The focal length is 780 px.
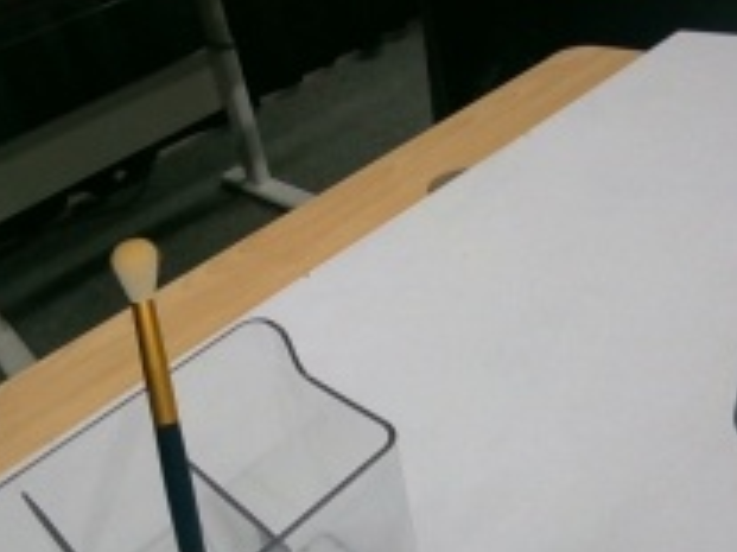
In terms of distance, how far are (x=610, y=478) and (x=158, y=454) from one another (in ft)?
0.56

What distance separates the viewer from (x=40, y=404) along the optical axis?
41.7 centimetres

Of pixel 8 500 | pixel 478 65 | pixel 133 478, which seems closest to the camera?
pixel 8 500

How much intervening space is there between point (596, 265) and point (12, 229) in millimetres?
1935

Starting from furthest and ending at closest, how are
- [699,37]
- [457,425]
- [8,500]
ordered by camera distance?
[699,37] → [457,425] → [8,500]

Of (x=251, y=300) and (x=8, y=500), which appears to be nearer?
(x=8, y=500)

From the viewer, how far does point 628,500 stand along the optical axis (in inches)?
11.06

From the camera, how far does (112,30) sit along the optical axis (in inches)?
75.31

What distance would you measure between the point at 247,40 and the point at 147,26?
462 millimetres

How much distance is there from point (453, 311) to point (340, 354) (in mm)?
62

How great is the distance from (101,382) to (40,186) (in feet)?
4.71

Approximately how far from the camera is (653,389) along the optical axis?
325 mm

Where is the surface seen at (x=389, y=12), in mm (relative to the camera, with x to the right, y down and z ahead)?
(67, -915, 2748)

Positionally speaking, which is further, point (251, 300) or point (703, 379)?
point (251, 300)

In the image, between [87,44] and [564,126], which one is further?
[87,44]

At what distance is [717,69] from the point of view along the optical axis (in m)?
0.58

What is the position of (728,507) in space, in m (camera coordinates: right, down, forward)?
(0.123, 0.080, 0.272)

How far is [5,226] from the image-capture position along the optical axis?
1.98 metres

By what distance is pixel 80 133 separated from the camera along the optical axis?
68.01 inches

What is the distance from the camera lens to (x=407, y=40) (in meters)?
2.84

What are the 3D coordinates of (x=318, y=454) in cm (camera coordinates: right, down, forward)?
(-1.6, 5.7, 24.5)

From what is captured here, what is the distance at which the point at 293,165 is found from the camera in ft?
6.96

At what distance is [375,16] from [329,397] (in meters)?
2.65
